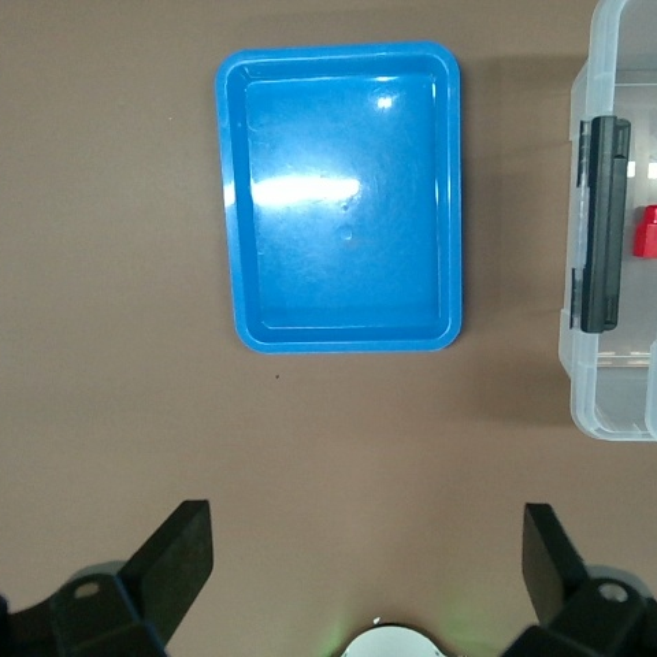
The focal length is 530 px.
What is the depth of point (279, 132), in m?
0.601
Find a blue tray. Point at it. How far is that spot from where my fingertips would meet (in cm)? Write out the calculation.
Where the fingertips would meet: pixel (366, 534), depth ≈ 16.4 cm
Blue tray: pixel (338, 137), depth ≈ 59.9 cm
Ahead = object depth - fingertip depth = 59.9 - 16.4 = 43.5 cm
Right of the fingertips ≈ -5.9 cm
Down from the fingertips ≈ -28.5 cm
Straight-line distance = sqrt(ahead^2 + right^2 + down^2) = sqrt(43.5^2 + (-5.9)^2 + (-28.5)^2) = 52.3 cm
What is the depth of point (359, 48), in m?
0.555
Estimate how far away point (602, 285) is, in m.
0.455
